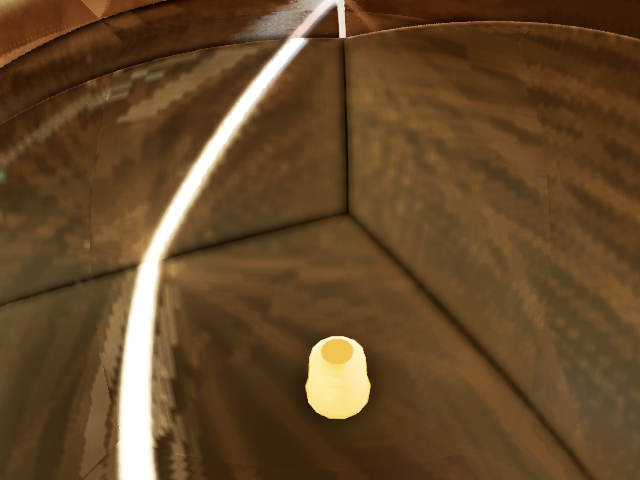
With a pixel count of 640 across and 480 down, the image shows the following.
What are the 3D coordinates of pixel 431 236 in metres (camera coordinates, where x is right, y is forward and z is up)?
(0.041, 0.102, 0.001)

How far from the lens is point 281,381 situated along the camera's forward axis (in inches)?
3.29

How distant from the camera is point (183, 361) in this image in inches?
3.51

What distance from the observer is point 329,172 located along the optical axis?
15.4 cm

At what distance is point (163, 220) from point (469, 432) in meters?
0.154

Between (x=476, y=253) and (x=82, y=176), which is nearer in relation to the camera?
(x=476, y=253)

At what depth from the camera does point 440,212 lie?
0.094 meters

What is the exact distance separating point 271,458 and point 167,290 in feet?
0.293

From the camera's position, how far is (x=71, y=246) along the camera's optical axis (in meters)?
0.116

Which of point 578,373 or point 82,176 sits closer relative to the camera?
point 578,373

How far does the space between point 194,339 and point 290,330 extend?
0.120 feet

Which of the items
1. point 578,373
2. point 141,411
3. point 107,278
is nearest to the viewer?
point 578,373

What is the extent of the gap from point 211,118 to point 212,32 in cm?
4.5

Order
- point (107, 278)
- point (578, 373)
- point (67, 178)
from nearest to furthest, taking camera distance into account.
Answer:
point (578, 373), point (67, 178), point (107, 278)

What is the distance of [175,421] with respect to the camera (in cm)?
7.0

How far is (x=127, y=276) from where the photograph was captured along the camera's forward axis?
0.428ft

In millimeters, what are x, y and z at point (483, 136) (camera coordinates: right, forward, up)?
(44, 67, 28)

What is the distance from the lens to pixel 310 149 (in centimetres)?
14.3

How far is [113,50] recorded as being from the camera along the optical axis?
92 millimetres

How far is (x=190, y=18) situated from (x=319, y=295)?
0.140m

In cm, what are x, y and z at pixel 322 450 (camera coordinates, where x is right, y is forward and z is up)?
(0.1, 6.4, -5.6)

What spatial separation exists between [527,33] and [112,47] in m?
0.158

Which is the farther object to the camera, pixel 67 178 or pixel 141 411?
pixel 67 178
